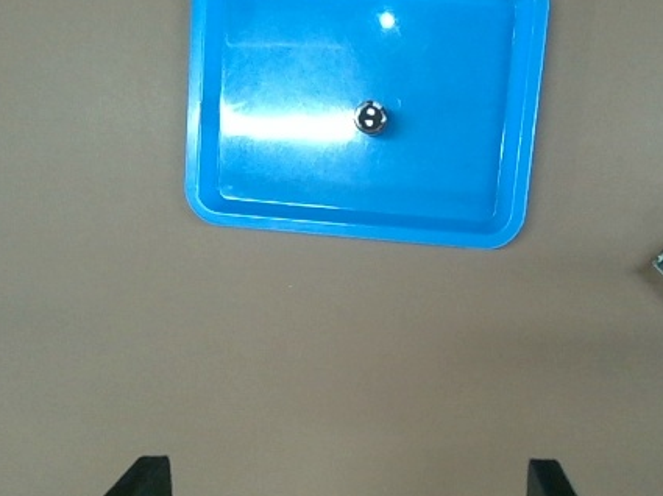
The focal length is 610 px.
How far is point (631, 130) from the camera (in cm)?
59.4
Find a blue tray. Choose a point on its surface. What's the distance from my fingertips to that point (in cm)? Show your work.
Where the fingertips would meet: at (349, 492), depth ≈ 16.4 cm
Blue tray: at (308, 35), depth ≈ 59.3 cm
Forward = object depth - fingertip depth = 59.3 - 16.4 = 42.9 cm
Right of the fingertips ≈ -6.7 cm
Down from the fingertips ≈ -28.8 cm
Distance = √(forward² + right² + down²) = √(42.9² + (-6.7)² + (-28.8)²) = 52.1 cm
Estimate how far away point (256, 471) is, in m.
0.663
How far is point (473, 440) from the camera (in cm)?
64.8
